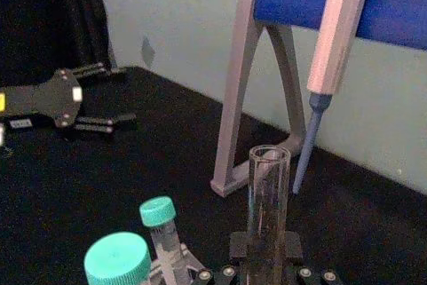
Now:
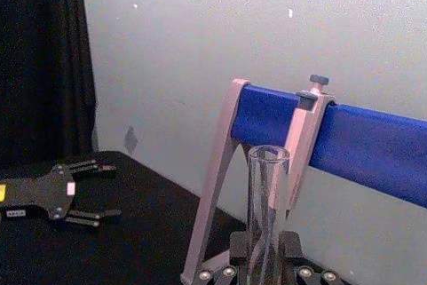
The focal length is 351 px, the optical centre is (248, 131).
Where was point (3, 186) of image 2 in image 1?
[1, 95]
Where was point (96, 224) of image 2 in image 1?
[109, 130]
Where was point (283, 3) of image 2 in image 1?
out of view
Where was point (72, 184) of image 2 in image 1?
[78, 89]
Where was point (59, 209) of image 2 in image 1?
[66, 115]
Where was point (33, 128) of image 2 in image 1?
[45, 47]
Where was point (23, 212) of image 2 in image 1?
[28, 122]
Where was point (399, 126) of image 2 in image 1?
out of view
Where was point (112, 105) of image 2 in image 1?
[122, 14]
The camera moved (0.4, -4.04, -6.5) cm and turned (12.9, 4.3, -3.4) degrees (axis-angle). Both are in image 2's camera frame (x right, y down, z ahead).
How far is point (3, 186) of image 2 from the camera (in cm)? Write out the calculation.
Same point in image 1: (1, 95)
Lens distortion: small
Without the rotation = (1, 95) rotated by (-12.9, -4.3, 3.4) degrees = (-40, 158)
Disparity in x = -40 - 3 = -43 px
Pixels from centre = -40 - 248 = -288 px
Depth = (focal length · move right - pixels from centre · move ahead) / disparity = (351 · 0.4 - (-288) · (-6.5)) / (-43) = (140.4 - 1872) / (-43) = -1731.6 / (-43) = 40.3 cm
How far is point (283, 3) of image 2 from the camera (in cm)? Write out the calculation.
Same point in image 1: out of view, so can't triangulate
Depth by eye ≈ 50.1 cm
